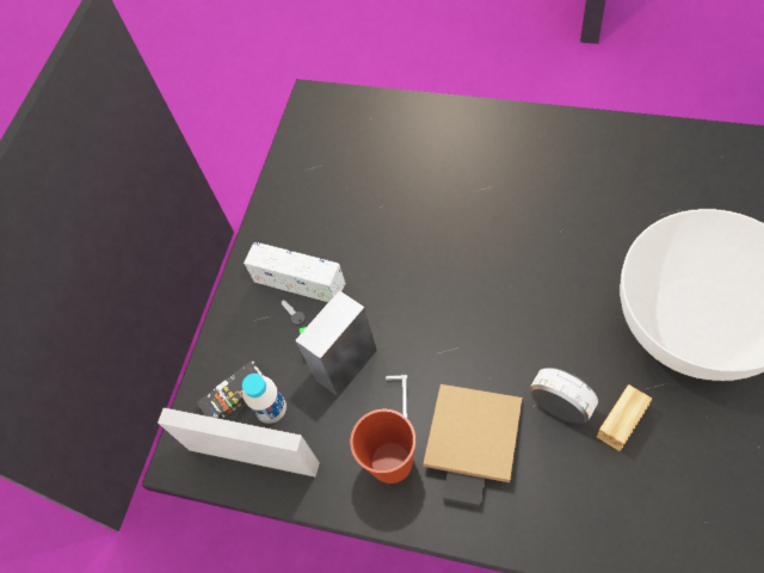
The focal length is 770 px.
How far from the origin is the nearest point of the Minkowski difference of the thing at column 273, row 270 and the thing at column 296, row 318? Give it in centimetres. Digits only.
1.7

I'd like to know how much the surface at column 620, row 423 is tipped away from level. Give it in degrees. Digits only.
0

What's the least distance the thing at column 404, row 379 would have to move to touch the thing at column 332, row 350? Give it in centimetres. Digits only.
3.7

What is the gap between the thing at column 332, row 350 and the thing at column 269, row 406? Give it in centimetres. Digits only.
5.3

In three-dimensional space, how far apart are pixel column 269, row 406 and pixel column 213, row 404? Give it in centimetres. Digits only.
10.4

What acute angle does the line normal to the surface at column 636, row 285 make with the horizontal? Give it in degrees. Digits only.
40

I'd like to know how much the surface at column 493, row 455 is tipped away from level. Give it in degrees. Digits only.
8

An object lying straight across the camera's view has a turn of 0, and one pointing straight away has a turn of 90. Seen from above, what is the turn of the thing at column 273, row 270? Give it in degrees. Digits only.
20

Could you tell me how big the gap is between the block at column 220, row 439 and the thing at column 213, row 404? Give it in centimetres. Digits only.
2.0

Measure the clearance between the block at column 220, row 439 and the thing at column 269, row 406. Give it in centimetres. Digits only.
3.9

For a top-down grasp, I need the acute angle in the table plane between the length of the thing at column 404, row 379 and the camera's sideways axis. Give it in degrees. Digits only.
90

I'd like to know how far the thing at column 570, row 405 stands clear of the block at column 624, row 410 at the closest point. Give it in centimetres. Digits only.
1.8

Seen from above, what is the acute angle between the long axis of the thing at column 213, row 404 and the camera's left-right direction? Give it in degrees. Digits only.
39

